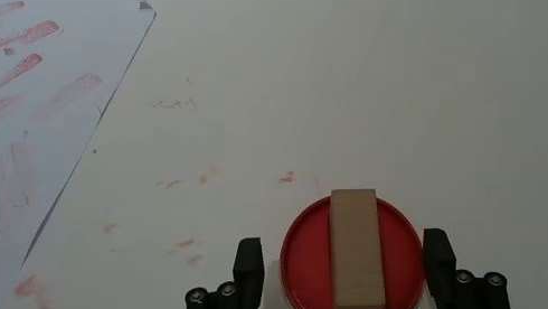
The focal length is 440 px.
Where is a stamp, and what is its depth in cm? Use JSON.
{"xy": [355, 252], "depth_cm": 17.5}
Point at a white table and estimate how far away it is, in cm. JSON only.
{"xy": [444, 56], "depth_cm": 27.4}
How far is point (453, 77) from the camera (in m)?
0.265
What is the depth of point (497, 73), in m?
0.267
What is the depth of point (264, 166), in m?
0.231
